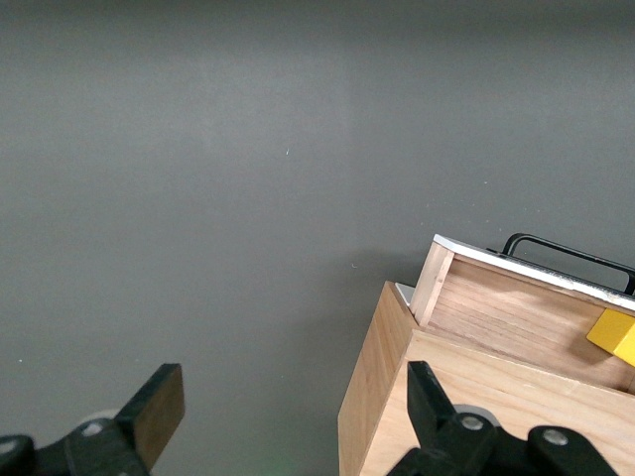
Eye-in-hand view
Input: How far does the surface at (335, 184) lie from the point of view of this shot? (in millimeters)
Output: 593 millimeters
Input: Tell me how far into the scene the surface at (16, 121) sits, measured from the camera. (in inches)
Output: 23.1 inches
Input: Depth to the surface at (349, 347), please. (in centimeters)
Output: 64.1 centimeters
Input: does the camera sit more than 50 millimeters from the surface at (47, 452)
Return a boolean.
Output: true
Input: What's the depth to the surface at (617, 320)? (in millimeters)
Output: 461 millimeters
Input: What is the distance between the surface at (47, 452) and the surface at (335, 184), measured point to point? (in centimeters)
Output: 51.9 centimeters
